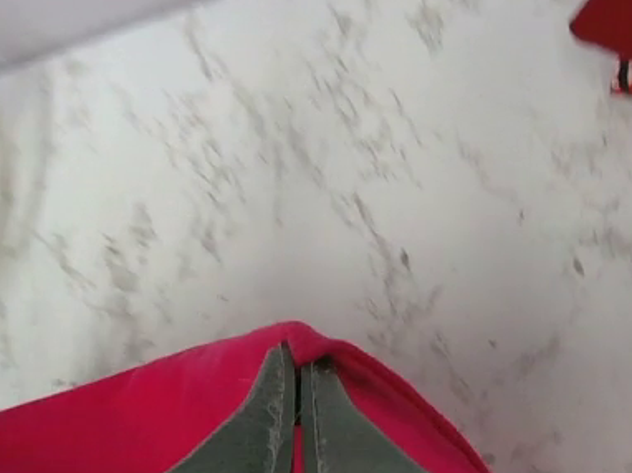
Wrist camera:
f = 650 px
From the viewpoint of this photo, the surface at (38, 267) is 67.6 cm away.
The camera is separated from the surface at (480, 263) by 48.7 cm.
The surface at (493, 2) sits 55.5 cm from the camera.
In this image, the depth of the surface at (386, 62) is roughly 58.0 cm.
